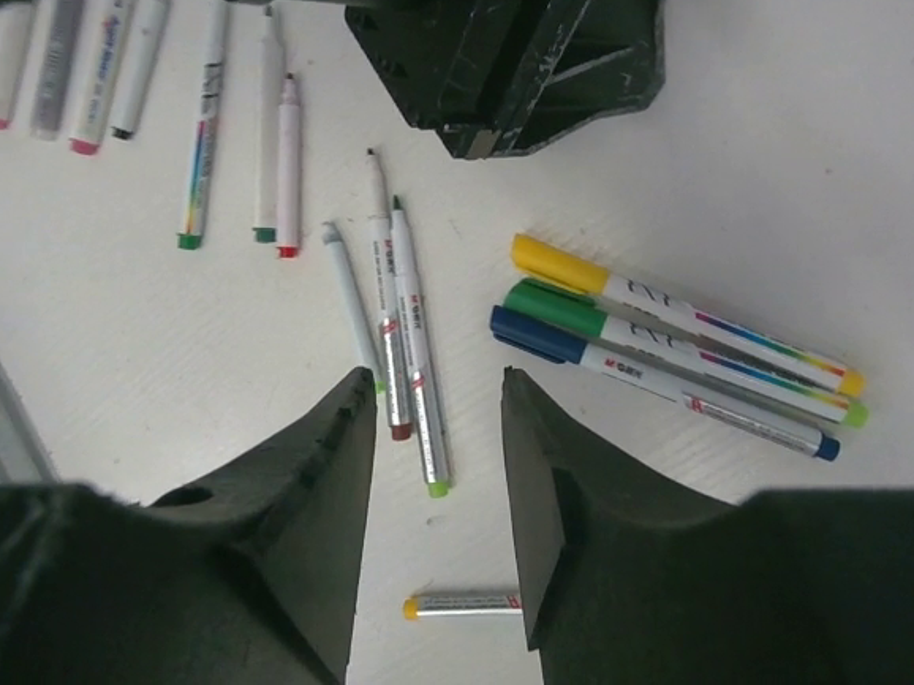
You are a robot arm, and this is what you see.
| the white pen located at [152, 8] lateral displacement from the jaws | 5.7 in left |
| the yellow cap located at [540, 258] lateral displacement from the jaws | 1.6 in right |
| the blue cap located at [517, 329] lateral displacement from the jaws | 1.2 in right |
| remaining stroke from the gripper tips to the white pen located at [152, 8] | 9.0 in |
